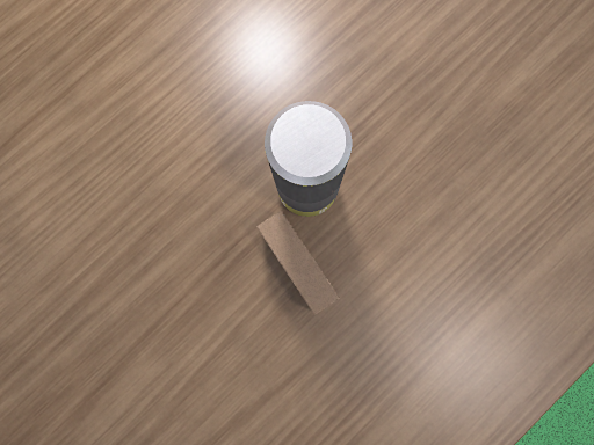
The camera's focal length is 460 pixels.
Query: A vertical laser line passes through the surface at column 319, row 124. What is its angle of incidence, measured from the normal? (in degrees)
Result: 0 deg.
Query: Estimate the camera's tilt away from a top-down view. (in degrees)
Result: 8 deg.
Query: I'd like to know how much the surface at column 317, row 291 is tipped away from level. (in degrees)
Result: 0 deg.
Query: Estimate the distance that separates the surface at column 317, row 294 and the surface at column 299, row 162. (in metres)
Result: 0.12 m.
